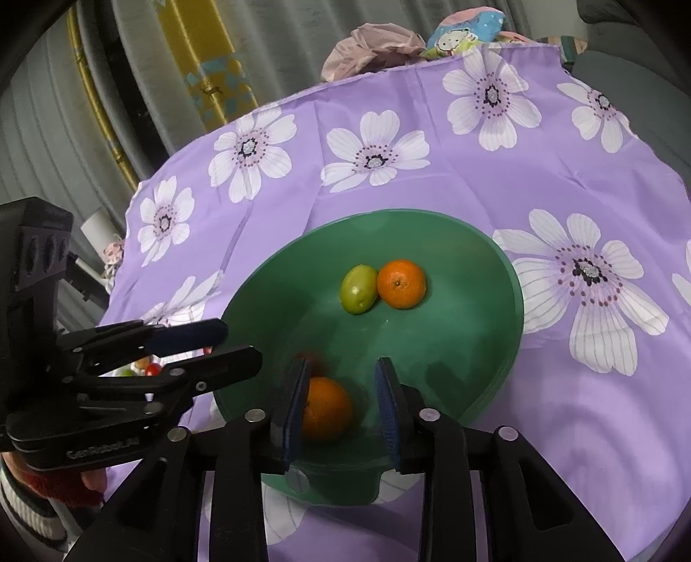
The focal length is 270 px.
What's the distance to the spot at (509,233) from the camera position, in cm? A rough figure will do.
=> Approximately 27 cm.
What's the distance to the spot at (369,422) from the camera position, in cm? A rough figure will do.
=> Approximately 17 cm.
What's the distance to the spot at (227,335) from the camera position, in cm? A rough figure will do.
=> Approximately 17 cm.
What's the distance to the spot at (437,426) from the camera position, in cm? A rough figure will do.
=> Approximately 7 cm.
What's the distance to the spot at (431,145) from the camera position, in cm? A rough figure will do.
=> Approximately 49 cm.
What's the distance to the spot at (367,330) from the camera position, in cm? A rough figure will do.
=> Approximately 24 cm.
